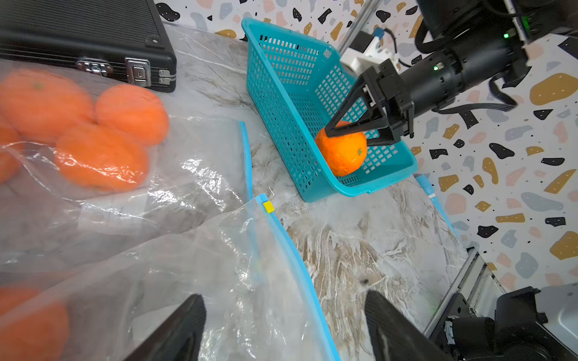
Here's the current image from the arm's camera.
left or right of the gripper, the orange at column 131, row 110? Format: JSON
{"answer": "left"}
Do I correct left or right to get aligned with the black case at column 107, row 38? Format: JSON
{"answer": "left"}
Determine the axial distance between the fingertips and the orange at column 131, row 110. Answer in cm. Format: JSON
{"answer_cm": 16.8}
